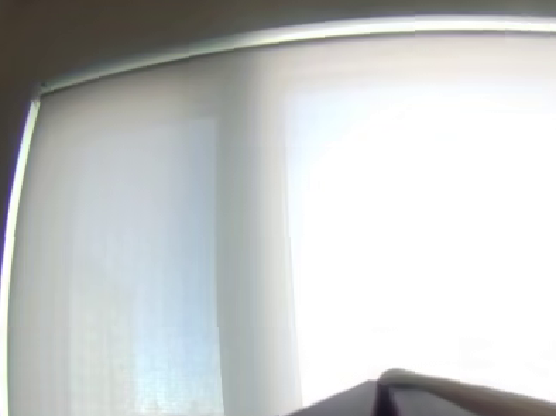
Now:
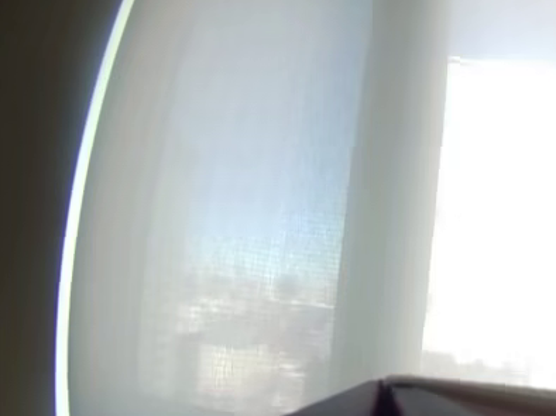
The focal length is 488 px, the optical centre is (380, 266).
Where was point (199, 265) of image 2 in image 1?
[110, 390]
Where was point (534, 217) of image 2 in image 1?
[370, 299]
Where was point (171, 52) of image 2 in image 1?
[62, 212]
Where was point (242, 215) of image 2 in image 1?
[135, 343]
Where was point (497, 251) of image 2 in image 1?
[344, 335]
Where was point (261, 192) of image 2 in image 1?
[148, 322]
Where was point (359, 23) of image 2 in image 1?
[204, 164]
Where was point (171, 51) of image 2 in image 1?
[62, 211]
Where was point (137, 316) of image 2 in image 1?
out of view
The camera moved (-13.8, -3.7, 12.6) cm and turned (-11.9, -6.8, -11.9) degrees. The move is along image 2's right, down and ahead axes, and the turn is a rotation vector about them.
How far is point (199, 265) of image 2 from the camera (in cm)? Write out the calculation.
In image 1: (110, 390)
Lens distortion: too large to triangulate
Depth by eye ≈ 73.0 cm
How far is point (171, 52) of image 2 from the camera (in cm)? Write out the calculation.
In image 1: (62, 212)
Lens distortion: too large to triangulate
Depth by eye ≈ 76.8 cm
